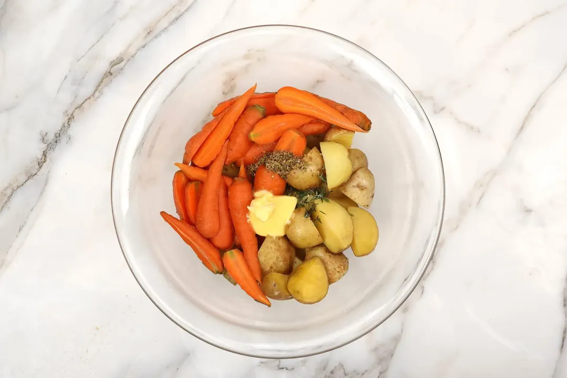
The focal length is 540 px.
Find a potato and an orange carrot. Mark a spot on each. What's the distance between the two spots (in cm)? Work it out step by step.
Potato: at (333, 224), depth ≈ 45.2 cm
Orange carrot: at (242, 222), depth ≈ 46.8 cm
Gap across the image ≈ 7.7 cm
Depth gap = 46.8 - 45.2 = 1.6 cm
Straight-line distance = sqrt(gap across the image^2 + depth gap^2) = sqrt(7.7^2 + 1.6^2) = 7.9 cm
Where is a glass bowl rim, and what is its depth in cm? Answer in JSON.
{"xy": [428, 252], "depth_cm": 48.7}
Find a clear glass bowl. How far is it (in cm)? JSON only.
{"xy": [381, 145], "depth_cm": 51.7}
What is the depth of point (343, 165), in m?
0.455
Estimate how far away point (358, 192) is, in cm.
46.6
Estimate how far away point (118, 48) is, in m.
0.532
